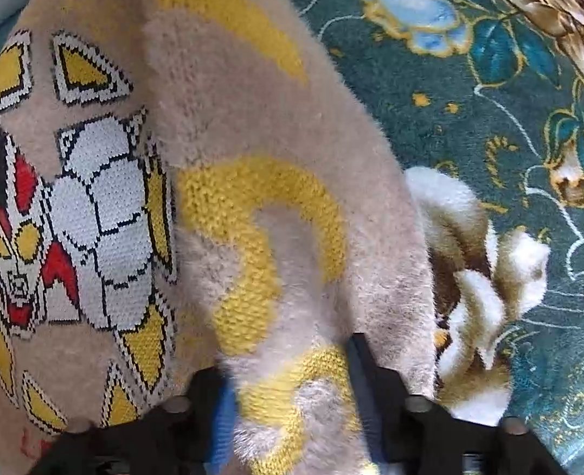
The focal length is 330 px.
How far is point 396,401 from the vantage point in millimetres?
70

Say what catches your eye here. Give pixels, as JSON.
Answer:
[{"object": "folded-over sleeve", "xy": [289, 296]}]

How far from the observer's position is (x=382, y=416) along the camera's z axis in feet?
0.215

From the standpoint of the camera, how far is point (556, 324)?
6.56 inches

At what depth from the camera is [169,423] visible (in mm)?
60

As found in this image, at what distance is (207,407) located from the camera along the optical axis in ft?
0.224
